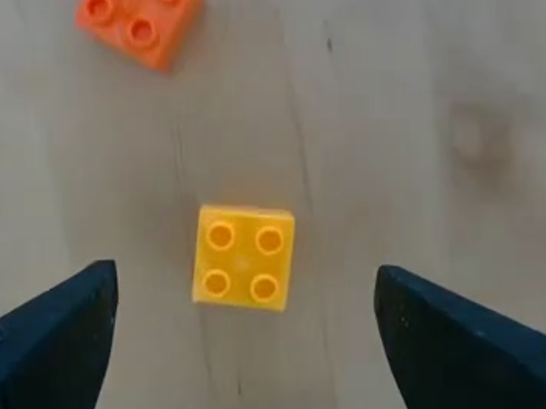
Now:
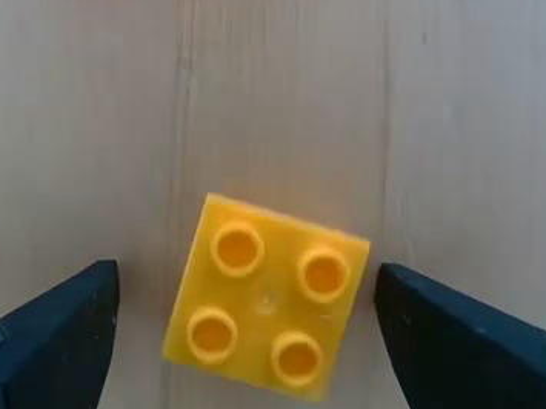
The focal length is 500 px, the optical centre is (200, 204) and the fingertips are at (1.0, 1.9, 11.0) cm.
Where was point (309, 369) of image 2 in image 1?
[272, 292]
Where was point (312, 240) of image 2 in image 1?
[260, 223]
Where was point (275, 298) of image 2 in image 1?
[247, 258]
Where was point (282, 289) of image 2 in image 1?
[249, 252]
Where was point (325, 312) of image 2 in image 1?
[275, 260]
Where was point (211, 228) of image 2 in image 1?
[205, 227]
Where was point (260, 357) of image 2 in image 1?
[244, 290]
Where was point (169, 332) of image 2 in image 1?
[194, 286]
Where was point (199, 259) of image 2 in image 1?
[202, 247]
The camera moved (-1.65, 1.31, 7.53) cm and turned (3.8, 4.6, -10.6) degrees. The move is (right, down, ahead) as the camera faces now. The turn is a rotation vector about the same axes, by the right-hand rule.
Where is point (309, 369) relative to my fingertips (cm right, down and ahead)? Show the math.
Same point in image 1: (272, 292)
Lens distortion: small
Corrected for the turn = (272, 292) rotated by (-3.8, -4.6, 10.6) degrees = (212, 334)
Shift in x = 212 - 309 = -97 px
Pixels from centre = 212 - 200 = 12 px
Depth = (focal length * move right - pixels from centre * move ahead) / shift = (500 * (-1.65) - 12 * 7.53) / (-97) = (-825 - 90.36) / (-97) = -915.36 / (-97) = 9.4 cm
Right of the camera = (x - centre x) * depth / focal length = (309 - 200) * 9.4 / 500 = 2.0 cm
Down from the camera = (y - centre y) * depth / focal length = (369 - 204) * 9.4 / 500 = 3.1 cm
From the fingertips = (right, down, depth) - fingertips = (2.0, 3.1, 9.4) - (1.0, 1.9, 11.0) = (1.0, 1.2, -1.6) cm
Between the fingers? yes
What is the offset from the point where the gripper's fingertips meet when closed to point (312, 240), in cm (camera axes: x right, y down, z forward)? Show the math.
Same point in image 1: (260, 223)
Lens distortion: small
Corrected for the turn = (260, 223) rotated by (-3.8, -4.6, 10.6) degrees = (212, 263)
Shift in x = 212 - 312 = -100 px
Pixels from centre = 212 - 200 = 12 px
Depth = (focal length * move right - pixels from centre * move ahead) / shift = (500 * (-1.65) - 12 * 7.53) / (-100) = (-825 - 90.36) / (-100) = -915.36 / (-100) = 9.2 cm
Right of the camera = (x - centre x) * depth / focal length = (312 - 200) * 9.2 / 500 = 2.1 cm
Down from the camera = (y - centre y) * depth / focal length = (240 - 204) * 9.2 / 500 = 0.7 cm
From the fingertips = (right, down, depth) - fingertips = (2.1, 0.7, 9.2) - (1.0, 1.9, 11.0) = (1.1, -1.2, -1.8) cm
Between the fingers? maybe
